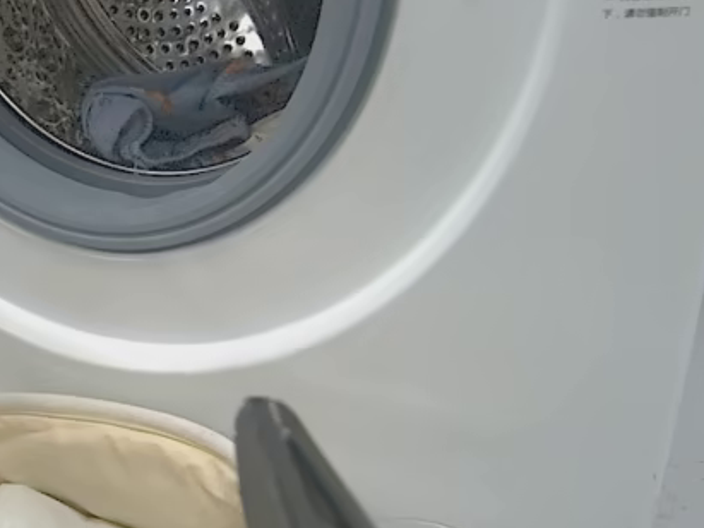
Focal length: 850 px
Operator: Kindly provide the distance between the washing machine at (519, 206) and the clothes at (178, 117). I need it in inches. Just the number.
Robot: 10.2
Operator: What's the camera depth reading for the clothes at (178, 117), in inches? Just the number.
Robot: 22.9
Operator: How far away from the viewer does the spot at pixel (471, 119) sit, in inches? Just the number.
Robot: 16.6
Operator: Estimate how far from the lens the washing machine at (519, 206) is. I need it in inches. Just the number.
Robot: 16.6
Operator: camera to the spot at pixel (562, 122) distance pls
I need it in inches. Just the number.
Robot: 15.6
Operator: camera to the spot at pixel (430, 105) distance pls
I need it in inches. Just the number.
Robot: 16.7
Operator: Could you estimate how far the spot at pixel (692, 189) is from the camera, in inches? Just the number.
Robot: 15.8
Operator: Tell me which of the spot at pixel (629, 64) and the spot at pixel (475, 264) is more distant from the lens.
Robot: spot at pixel (475, 264)
